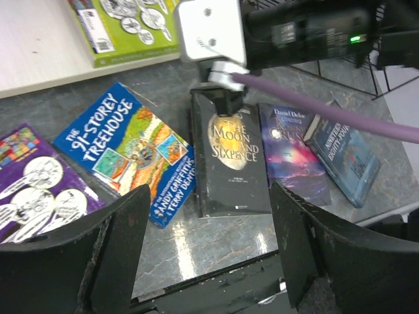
In this image, is the purple cartoon paperback seen at (39, 190) less than 20 inches from the tips of the fingers? Answer yes or no.
Answer:
Yes.
